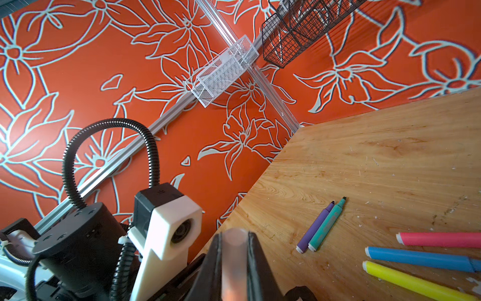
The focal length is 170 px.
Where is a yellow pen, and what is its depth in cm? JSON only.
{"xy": [425, 286], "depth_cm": 19.1}
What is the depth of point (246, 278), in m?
0.077
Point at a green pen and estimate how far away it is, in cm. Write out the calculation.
Pixel: (316, 240)
Opposite edges: (310, 249), (345, 197)
Apparent span = sqrt((345 - 310)^2 + (249 - 197)^2) = 63 px
True span: about 12.4 cm
Depth = focal length * true span / apparent span = 170 * 12.4 / 63 = 33.5 cm
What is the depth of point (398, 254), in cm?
22.4
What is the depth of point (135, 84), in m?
0.623
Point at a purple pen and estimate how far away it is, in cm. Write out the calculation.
Pixel: (301, 248)
Opposite edges: (298, 251), (333, 201)
Apparent span = sqrt((333 - 298)^2 + (251 - 201)^2) = 61 px
True span: about 12.2 cm
Depth = focal length * true span / apparent span = 170 * 12.2 / 61 = 34.0 cm
